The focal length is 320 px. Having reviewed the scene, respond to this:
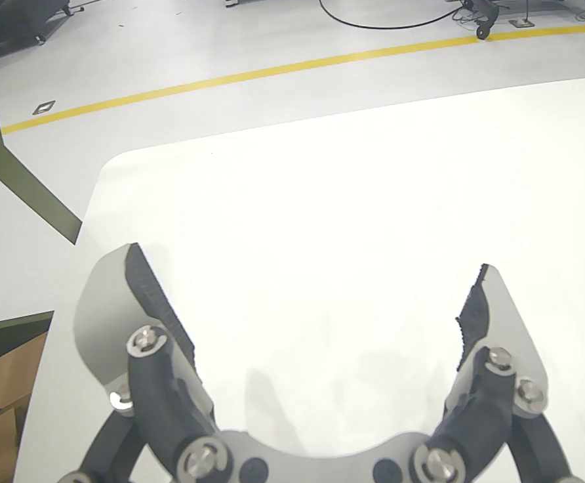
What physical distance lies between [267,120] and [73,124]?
113.2 centimetres

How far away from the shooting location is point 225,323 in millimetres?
234

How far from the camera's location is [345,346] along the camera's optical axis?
21.0 centimetres

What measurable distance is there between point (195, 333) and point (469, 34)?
7.261 ft

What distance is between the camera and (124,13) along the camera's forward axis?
9.341ft

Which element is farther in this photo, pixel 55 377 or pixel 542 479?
pixel 55 377

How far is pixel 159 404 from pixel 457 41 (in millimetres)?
2189

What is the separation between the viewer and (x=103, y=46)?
244.1cm

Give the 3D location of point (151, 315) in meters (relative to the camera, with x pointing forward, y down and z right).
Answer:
(0.096, 0.022, -0.042)

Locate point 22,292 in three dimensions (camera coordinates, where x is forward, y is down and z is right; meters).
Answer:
(1.180, 0.184, -0.984)

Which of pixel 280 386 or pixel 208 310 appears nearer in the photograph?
pixel 280 386

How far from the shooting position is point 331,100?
4.972ft

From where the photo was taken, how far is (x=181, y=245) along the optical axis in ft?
0.919

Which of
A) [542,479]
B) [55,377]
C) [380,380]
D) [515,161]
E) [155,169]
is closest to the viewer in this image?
[542,479]

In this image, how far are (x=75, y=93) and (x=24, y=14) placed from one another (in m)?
1.431

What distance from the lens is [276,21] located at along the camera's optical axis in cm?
219.0

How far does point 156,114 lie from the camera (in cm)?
170.0

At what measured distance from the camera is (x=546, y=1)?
71.78 inches

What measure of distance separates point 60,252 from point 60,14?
3.375 meters

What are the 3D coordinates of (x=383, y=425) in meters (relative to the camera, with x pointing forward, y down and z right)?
(0.180, 0.111, 0.054)

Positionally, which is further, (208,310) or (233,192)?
(233,192)

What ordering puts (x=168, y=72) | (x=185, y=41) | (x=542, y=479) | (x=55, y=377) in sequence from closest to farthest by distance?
(x=542, y=479), (x=55, y=377), (x=168, y=72), (x=185, y=41)

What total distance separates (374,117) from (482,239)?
0.590 feet
